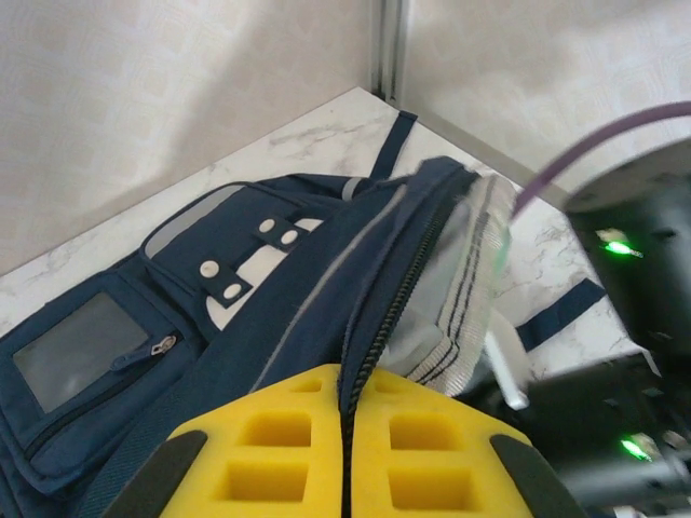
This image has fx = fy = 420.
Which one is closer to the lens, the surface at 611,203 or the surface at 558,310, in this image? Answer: The surface at 611,203
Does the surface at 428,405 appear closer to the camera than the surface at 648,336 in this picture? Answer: Yes
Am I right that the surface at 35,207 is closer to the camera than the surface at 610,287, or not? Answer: No
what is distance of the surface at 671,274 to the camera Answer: 131 mm
